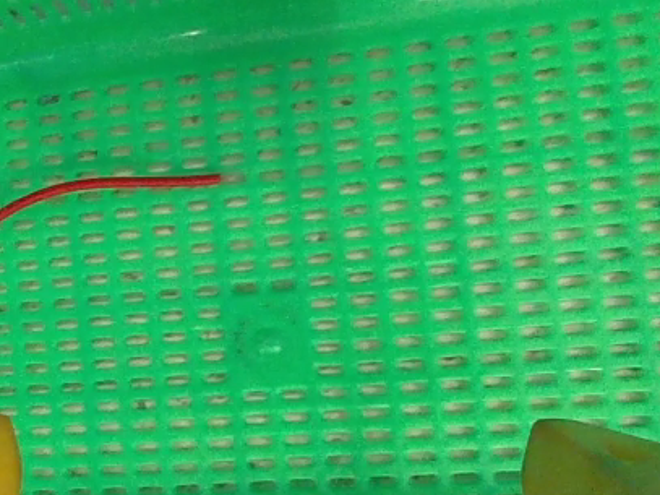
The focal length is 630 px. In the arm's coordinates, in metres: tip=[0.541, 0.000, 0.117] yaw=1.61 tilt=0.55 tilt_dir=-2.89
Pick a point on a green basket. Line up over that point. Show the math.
Green basket: at (471, 65)
Spot straight below the gripper: (310, 357)
Gap right in the picture ≈ 0.047 m
Gap up in the picture ≈ 0.086 m
Picture right, in the arm's axes = (cos(yaw), sin(yaw)) = (cos(1.61), sin(1.61)) = (-0.039, 0.999)
Picture up, in the arm's axes = (-sin(yaw), cos(yaw)) = (-0.999, -0.039)
Move = gap right * picture right + gap up * picture up = 0.047 * (-0.039, 0.999) + 0.086 * (-0.999, -0.039) = (-0.088, 0.044) m
Goal = tip + move = (0.541, 0.000) + (-0.088, 0.044) = (0.453, 0.044) m
Distance to move = sqrt((-0.088)^2 + 0.044^2) = 0.098 m
Lined up to begin with (within 0.02 m)? 0.098 >= 0.02, so no
